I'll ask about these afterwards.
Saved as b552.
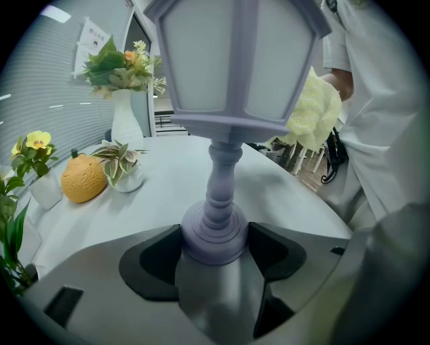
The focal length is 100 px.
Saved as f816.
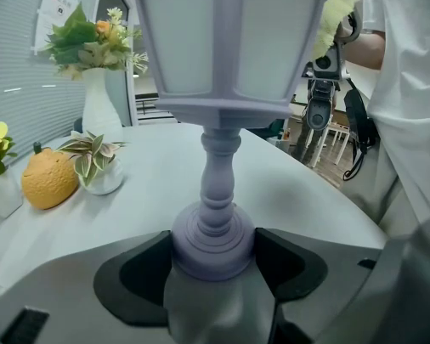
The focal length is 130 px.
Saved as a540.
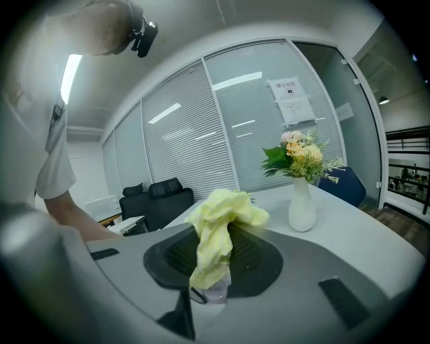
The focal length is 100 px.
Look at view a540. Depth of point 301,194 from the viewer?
270mm
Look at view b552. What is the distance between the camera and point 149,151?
315mm
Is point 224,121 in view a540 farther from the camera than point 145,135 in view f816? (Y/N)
Y
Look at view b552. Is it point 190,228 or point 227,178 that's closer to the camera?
point 227,178
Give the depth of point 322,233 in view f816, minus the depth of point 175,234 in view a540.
45mm
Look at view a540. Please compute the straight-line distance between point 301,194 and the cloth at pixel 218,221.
337mm
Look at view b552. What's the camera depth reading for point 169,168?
225mm
